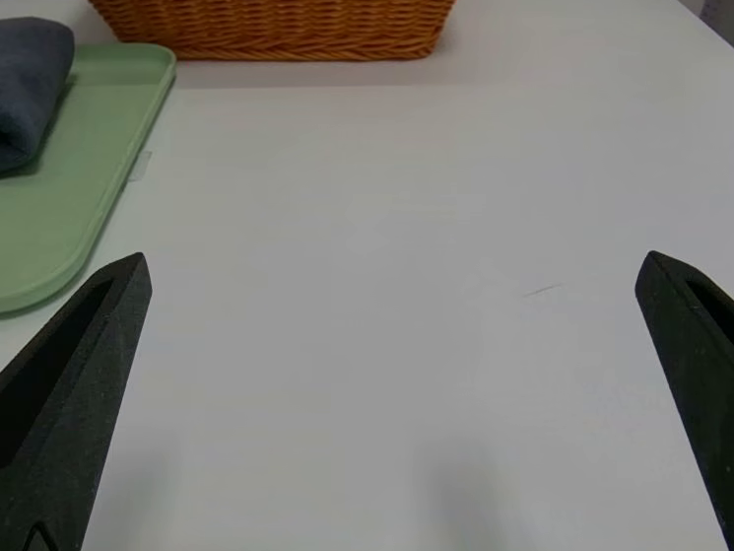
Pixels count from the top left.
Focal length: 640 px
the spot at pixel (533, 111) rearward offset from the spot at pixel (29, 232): 4 in
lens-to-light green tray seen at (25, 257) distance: 11 in
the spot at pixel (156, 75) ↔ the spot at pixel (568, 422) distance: 14 in
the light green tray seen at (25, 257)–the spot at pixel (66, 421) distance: 9 in
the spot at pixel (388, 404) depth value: 9 in
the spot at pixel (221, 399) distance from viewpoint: 9 in
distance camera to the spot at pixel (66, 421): 3 in
